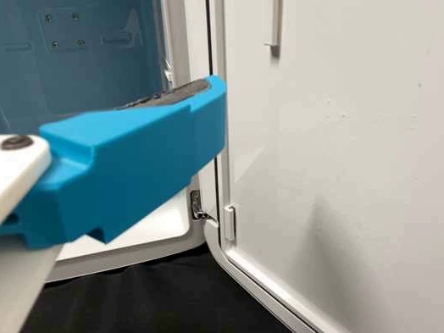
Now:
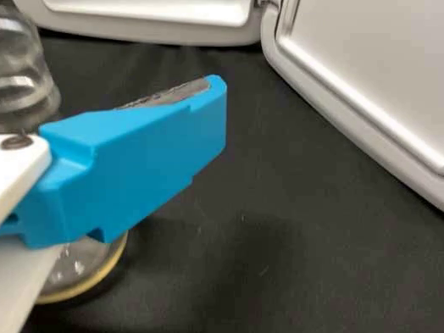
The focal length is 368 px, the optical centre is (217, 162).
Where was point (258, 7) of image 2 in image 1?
[196, 218]
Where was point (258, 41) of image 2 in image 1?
[204, 243]
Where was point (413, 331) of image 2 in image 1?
out of view
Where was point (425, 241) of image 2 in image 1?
out of view
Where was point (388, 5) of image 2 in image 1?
[322, 243]
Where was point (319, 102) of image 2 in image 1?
[284, 321]
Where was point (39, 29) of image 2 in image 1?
out of view
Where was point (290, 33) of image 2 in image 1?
[234, 245]
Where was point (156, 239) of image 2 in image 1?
out of view
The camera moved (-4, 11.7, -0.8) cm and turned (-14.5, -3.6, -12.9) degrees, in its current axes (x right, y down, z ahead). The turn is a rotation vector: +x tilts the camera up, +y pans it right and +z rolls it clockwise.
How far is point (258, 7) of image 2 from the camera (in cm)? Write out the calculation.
Same point in image 1: (196, 218)
Lens distortion: small
Without the rotation = (196, 218) rotated by (14.5, 3.6, 12.9) degrees = (218, 122)
Disparity in y = 122 - 7 = 115 px
Pixels from centre = 122 - 162 = -40 px
Depth = (focal length * move down - pixels from centre * move ahead) / disparity = (368 * 11.7 - (-40) * (-0.8)) / 115 = (4305.6 - 32) / 115 = 4273.6 / 115 = 37.2 cm
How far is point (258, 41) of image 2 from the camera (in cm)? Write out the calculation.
Same point in image 1: (204, 243)
Lens distortion: small
Without the rotation = (204, 243) rotated by (14.5, 3.6, 12.9) degrees = (220, 147)
Disparity in y = 147 - 41 = 106 px
Pixels from centre = 147 - 162 = -15 px
Depth = (focal length * move down - pixels from centre * move ahead) / disparity = (368 * 11.7 - (-15) * (-0.8)) / 106 = (4305.6 - 12) / 106 = 4293.6 / 106 = 40.5 cm
